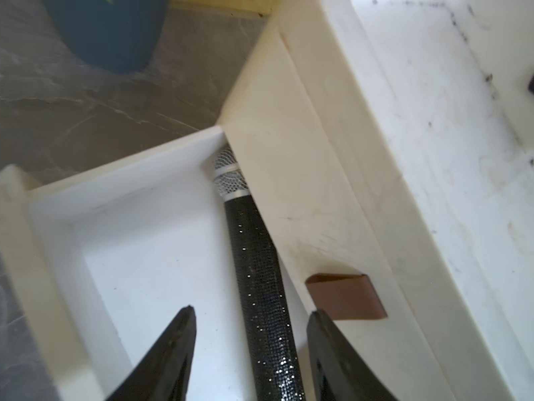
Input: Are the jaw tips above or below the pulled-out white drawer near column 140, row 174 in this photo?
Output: below
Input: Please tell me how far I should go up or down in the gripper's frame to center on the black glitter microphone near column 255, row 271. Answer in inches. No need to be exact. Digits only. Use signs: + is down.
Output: 2
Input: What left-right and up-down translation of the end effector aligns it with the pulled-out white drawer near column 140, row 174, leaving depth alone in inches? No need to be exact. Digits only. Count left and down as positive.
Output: [3, -1]
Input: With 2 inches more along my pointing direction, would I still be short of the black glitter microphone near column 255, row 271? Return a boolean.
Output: true
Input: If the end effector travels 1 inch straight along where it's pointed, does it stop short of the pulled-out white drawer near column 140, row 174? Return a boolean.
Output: true
